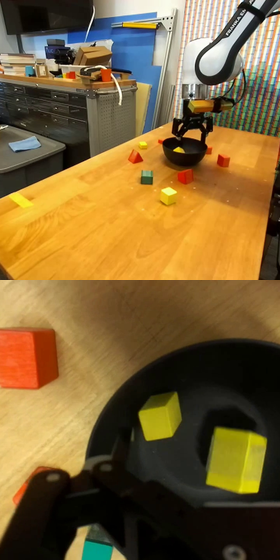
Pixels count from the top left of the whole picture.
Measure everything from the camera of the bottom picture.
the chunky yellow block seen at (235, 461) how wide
Approximately 3.8 cm.
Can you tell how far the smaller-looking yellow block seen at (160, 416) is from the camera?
Approximately 18.8 cm.
